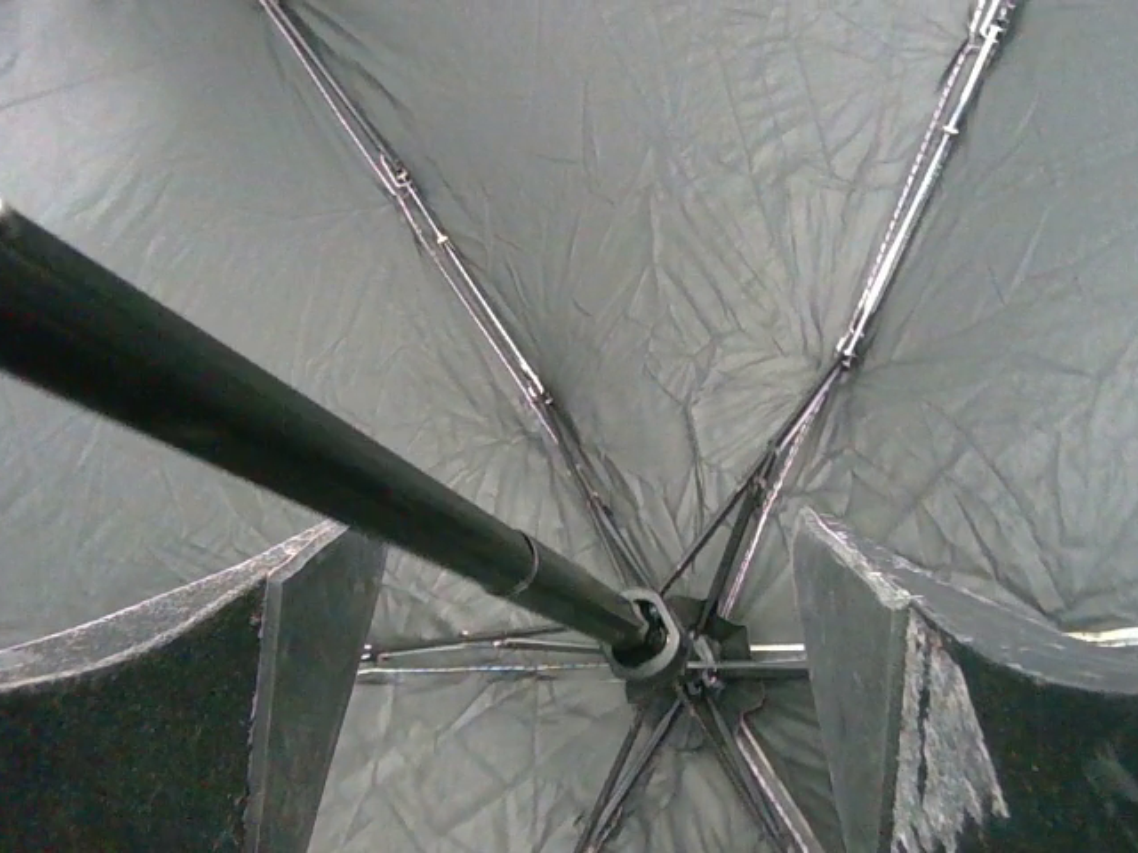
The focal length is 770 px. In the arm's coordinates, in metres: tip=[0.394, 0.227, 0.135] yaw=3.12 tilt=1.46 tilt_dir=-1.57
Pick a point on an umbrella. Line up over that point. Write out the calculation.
Umbrella: at (660, 169)
Spot straight below the gripper: (679, 685)
Error right in the picture ≈ 0.012 m (as if seen from straight overhead; perspective puts the point's pixel left of the landing spot)
Error up in the picture ≈ 0.177 m
Picture right, in the arm's axes = (cos(yaw), sin(yaw)) = (cos(3.12), sin(3.12)) = (-1.000, 0.022)
Picture up, in the arm's axes = (-sin(yaw), cos(yaw)) = (-0.022, -1.000)
Move = error right × picture right + error up × picture up = 0.012 × (-1.000, 0.022) + 0.177 × (-0.022, -1.000) = (-0.016, -0.177) m
Goal = tip + move = (0.394, 0.227) + (-0.016, -0.177) = (0.378, 0.050) m
Length of the move = √((-0.016)² + (-0.177)²) = 0.178 m
Lined up to begin with (within 0.02 m)? 0.178 ≥ 0.02, so no
